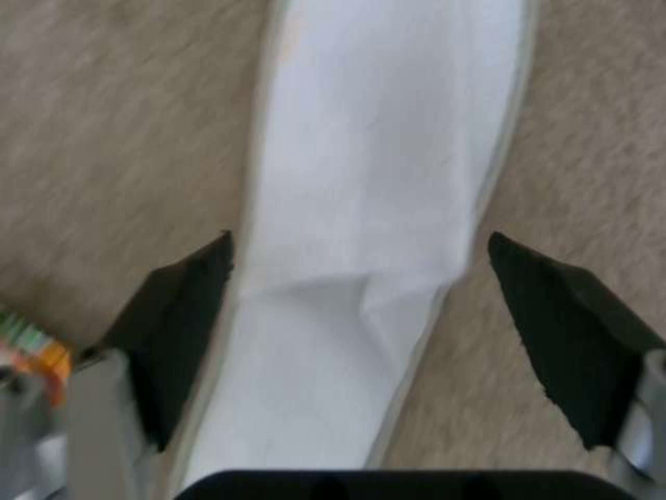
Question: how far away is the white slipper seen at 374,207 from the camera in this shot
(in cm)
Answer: 15.2cm

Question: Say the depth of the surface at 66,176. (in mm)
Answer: 145mm

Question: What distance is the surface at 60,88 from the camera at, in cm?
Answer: 14.3cm

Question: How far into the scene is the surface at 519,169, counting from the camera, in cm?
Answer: 15.8cm

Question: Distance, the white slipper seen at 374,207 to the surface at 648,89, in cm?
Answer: 14.2cm

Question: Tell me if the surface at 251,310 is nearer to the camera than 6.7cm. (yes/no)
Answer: no

